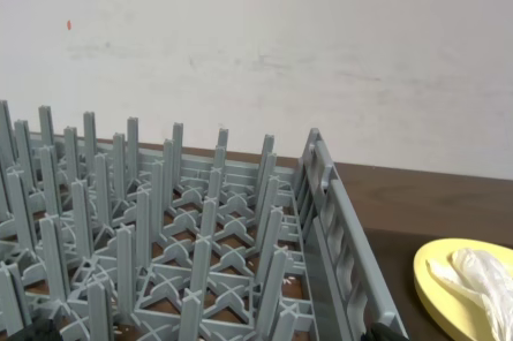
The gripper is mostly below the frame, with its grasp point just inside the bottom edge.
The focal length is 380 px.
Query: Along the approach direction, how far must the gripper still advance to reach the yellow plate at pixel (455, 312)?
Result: about 195 mm
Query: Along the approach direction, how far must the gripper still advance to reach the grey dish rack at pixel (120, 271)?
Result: about 150 mm
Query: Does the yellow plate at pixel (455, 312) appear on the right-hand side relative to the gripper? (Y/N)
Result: Y
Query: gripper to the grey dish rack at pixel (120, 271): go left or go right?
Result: left
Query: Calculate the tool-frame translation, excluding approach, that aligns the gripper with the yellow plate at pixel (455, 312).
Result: 226 mm right / 166 mm down
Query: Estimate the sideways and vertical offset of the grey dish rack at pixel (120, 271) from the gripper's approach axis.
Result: 65 mm left / 86 mm down
